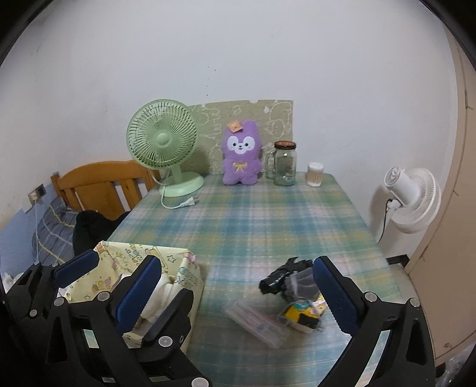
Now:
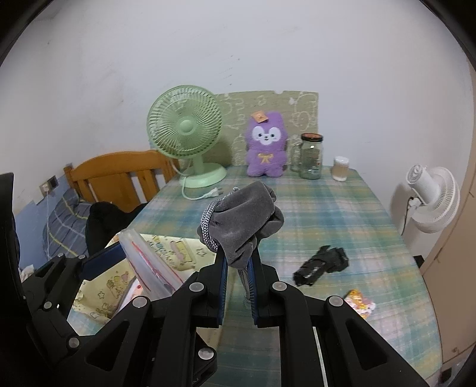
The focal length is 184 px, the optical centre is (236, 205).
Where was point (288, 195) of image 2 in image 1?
[261, 203]
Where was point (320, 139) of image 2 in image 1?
[294, 146]
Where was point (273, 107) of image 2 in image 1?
[249, 116]
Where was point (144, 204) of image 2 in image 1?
[127, 212]
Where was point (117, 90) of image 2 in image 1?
[101, 100]
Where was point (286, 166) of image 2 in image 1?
[261, 173]
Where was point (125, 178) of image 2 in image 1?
[110, 187]
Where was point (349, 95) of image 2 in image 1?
[324, 101]
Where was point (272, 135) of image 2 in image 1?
[246, 145]
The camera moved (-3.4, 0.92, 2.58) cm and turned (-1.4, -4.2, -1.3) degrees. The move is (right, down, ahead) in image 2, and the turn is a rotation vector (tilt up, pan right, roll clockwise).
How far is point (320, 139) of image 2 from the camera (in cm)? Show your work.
Match in image 1: (294, 146)
Lens distortion: too large to triangulate
Depth ≈ 48.5 cm
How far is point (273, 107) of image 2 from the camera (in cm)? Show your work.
Match in image 1: (249, 116)
Lens distortion: too large to triangulate
Depth ≈ 56.1 cm
